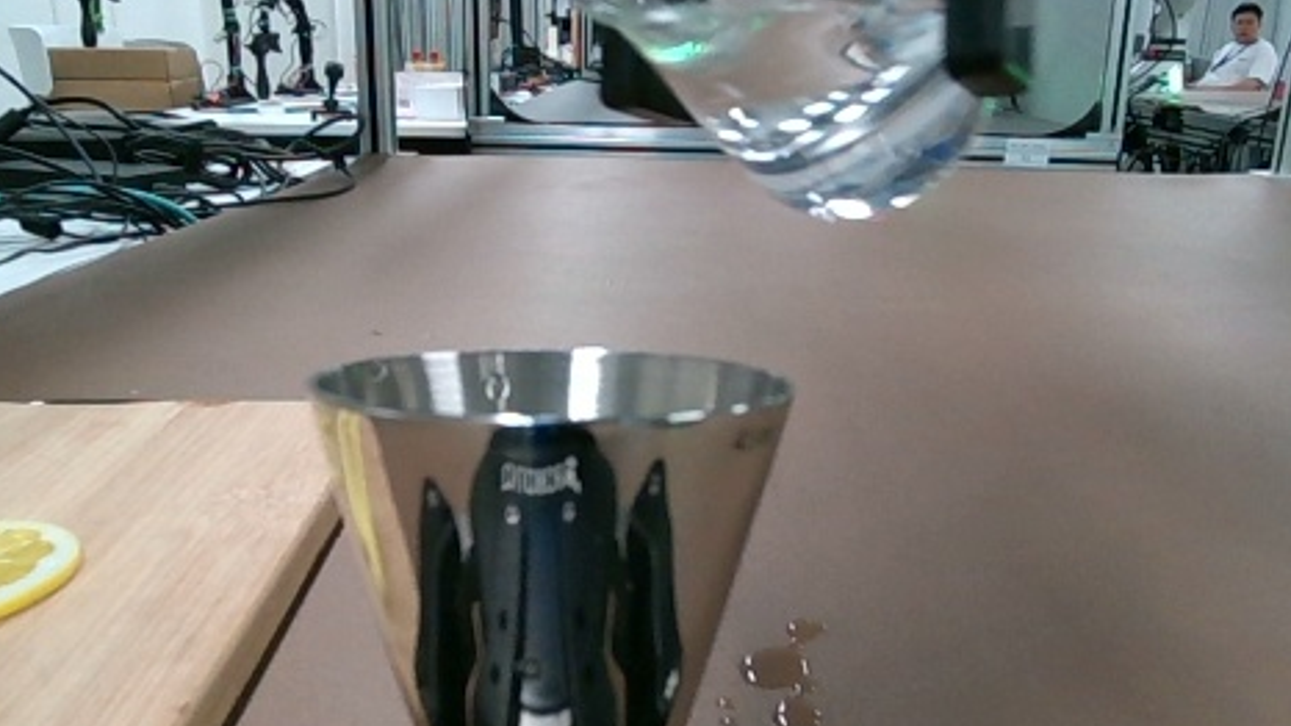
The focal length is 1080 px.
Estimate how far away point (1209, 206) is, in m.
1.091
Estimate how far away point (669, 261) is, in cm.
77.9
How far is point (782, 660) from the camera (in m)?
0.281
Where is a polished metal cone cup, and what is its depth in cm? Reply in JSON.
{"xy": [547, 505], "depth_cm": 9.8}
